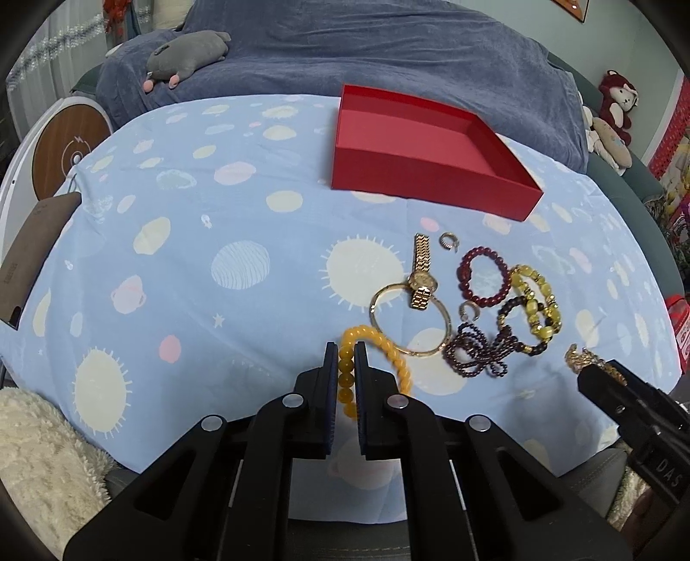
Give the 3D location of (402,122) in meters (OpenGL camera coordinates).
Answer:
(0.093, 0.261, -0.377)

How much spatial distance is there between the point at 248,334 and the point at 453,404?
0.141 m

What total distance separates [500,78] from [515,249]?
1267 millimetres

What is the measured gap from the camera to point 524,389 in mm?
156

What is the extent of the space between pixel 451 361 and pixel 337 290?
9.5cm

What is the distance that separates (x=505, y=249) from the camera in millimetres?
237

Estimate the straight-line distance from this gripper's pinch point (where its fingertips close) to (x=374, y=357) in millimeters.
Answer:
41

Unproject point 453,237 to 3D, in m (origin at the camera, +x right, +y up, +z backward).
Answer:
(0.101, 0.040, -0.234)

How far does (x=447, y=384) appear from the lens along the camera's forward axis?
157mm

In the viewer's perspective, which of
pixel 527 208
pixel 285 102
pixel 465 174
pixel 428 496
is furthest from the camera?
pixel 285 102

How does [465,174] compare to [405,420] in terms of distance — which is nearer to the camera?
[405,420]

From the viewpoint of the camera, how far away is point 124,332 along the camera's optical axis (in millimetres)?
145

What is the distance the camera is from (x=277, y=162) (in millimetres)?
274

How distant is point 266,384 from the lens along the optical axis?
0.146 meters

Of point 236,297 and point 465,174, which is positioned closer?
point 236,297

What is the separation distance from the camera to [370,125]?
1.153 ft

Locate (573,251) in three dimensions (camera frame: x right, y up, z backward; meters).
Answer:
(0.309, 0.040, -0.261)

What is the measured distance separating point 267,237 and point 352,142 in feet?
0.633

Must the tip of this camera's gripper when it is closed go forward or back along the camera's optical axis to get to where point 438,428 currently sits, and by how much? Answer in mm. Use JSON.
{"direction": "back", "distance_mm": 71}

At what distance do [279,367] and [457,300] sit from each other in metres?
0.140

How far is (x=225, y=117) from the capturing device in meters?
0.349

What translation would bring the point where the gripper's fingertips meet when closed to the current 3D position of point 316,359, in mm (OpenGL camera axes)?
(-18, -14, -28)

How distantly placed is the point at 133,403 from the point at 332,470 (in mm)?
137

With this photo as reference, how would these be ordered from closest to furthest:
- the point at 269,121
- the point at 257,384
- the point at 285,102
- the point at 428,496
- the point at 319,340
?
the point at 428,496 → the point at 257,384 → the point at 319,340 → the point at 269,121 → the point at 285,102

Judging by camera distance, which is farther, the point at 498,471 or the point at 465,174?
the point at 465,174

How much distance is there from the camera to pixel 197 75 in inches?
26.65

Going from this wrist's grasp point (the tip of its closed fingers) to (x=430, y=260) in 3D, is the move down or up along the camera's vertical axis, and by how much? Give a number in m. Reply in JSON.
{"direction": "up", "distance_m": 0.052}
